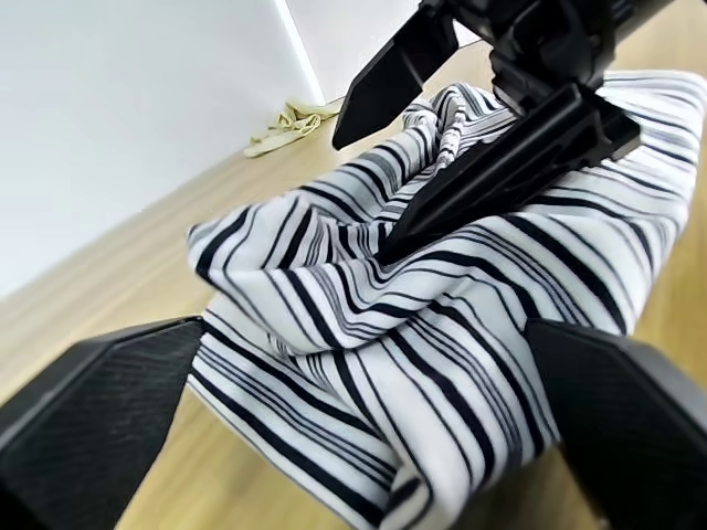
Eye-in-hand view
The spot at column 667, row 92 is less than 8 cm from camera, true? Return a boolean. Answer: False
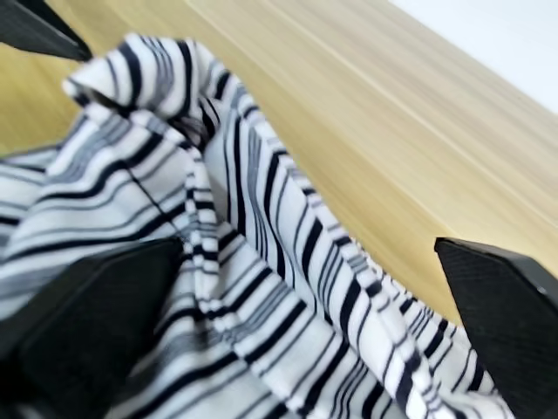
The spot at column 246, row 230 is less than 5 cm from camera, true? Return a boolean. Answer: False
